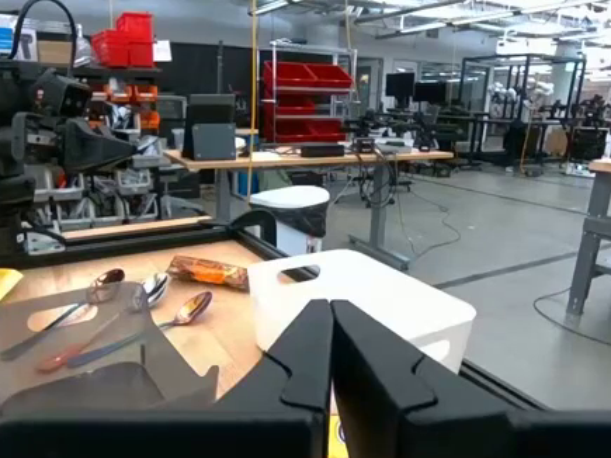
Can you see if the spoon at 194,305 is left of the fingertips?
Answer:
Yep.
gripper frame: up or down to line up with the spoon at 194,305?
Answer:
Move the gripper down.
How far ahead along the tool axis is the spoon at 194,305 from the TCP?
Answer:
Around 0.36 m forward.
